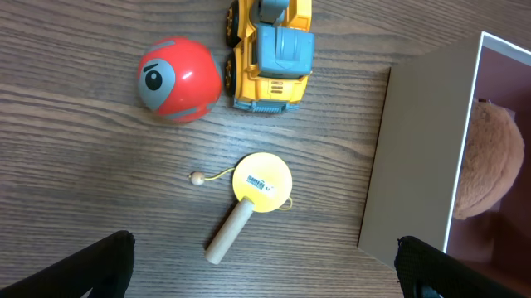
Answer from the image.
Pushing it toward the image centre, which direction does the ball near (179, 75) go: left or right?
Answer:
right
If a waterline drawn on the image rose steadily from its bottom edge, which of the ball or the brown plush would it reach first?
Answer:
the brown plush
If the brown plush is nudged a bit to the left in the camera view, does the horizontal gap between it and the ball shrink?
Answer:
yes
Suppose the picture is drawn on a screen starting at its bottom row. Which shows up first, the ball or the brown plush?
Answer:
the brown plush
